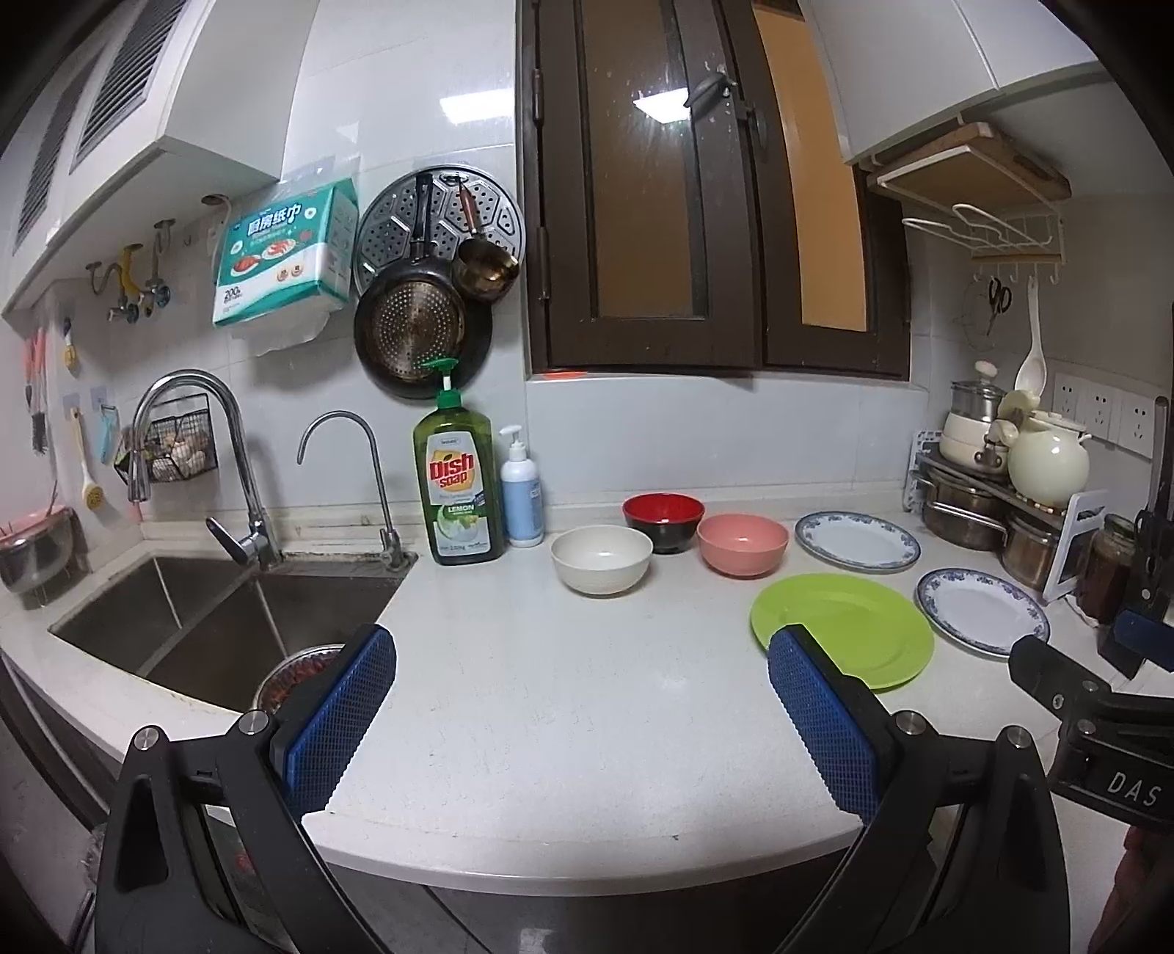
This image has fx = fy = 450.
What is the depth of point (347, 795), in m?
0.258
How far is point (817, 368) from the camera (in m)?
0.722
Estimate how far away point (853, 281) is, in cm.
68.0
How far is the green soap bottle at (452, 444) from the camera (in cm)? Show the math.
Real size ≈ 28.9 cm
Edge pixels: (442, 359), (468, 563)
Size in the image = √((468 - 442)² + (563 - 359)²) = 206 px
Depth = focal length × real size / size in the image = 450 × 28.9 / 206 = 63.1 cm
